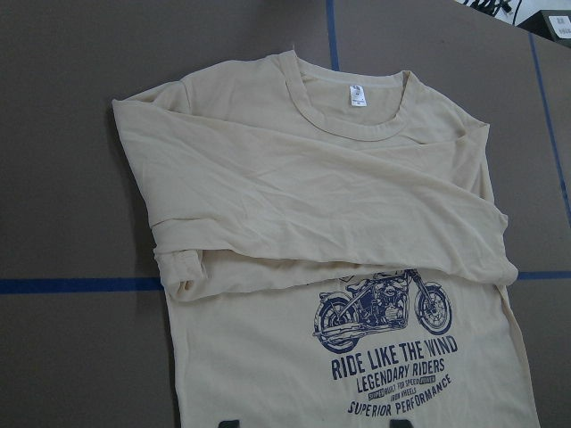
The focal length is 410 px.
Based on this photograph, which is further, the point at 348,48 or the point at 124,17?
the point at 348,48

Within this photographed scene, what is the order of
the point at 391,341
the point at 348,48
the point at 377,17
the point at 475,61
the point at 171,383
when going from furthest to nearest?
the point at 475,61
the point at 377,17
the point at 348,48
the point at 391,341
the point at 171,383

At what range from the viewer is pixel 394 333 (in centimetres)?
41.6

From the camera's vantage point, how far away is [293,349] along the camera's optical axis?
1.187 ft

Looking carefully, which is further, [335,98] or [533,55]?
[533,55]

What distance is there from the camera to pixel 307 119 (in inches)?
16.93

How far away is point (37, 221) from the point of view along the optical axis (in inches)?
11.69

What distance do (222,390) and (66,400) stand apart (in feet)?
0.360

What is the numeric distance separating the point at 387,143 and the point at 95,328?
0.350 metres

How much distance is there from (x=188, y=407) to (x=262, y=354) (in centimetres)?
7.0

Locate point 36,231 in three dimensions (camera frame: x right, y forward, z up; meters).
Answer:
(-0.178, 0.295, -0.011)

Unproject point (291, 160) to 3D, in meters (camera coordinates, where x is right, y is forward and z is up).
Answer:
(0.005, 0.407, 0.055)

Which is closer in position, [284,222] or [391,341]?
[284,222]

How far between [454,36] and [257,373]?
0.526 metres

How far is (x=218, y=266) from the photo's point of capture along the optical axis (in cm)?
34.3

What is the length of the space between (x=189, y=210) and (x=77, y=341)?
0.407 feet

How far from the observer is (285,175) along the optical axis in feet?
1.308

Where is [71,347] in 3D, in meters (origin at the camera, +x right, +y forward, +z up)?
(-0.149, 0.288, -0.091)

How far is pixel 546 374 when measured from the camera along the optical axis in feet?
1.653

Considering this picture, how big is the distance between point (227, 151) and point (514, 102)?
47.0cm

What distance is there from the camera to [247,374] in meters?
0.338

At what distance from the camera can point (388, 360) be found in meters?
0.402

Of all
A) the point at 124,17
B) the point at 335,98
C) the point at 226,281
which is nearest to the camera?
the point at 226,281
